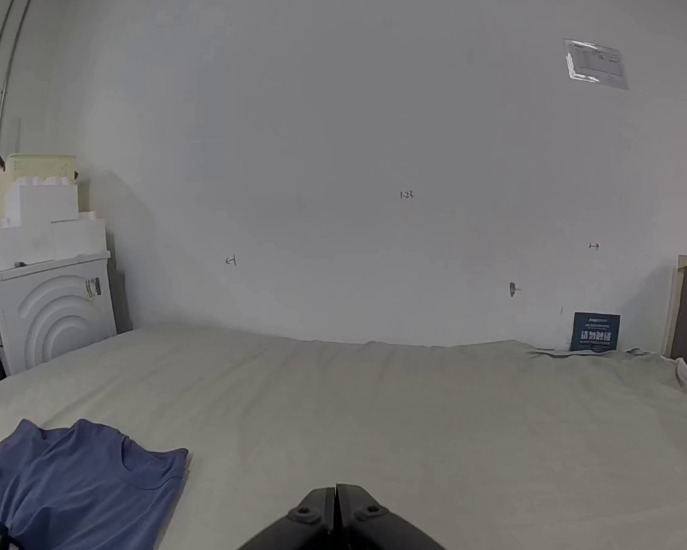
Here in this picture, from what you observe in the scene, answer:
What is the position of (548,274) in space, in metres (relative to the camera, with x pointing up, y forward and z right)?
(0.024, 0.974, 0.640)

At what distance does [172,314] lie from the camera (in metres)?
1.380

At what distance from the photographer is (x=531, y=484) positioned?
1.195 ft

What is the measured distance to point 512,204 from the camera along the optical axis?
38.89 inches

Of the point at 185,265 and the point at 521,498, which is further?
the point at 185,265

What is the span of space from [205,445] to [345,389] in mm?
321

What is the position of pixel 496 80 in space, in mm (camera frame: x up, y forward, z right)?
(643, 953, 479)

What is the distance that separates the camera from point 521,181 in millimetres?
973

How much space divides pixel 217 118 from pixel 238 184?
0.956 ft

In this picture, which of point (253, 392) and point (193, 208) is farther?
point (193, 208)

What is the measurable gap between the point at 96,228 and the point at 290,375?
47.06 inches

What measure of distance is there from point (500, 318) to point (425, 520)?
81.9 cm

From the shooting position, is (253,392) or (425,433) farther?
(253,392)

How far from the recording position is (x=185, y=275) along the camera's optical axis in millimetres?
1335

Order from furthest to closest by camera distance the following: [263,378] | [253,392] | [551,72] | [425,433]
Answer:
[551,72] > [263,378] > [253,392] > [425,433]

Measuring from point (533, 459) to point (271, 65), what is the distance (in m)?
1.387

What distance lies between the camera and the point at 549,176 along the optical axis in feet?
3.102

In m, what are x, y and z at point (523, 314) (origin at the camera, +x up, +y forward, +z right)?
(-0.106, 1.004, 0.573)

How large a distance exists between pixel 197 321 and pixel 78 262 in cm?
57.5

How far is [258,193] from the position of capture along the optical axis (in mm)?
1205

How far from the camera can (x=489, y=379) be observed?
72.7cm

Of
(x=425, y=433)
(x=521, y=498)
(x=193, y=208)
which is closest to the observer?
(x=521, y=498)

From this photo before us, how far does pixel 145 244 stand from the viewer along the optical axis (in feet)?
4.541
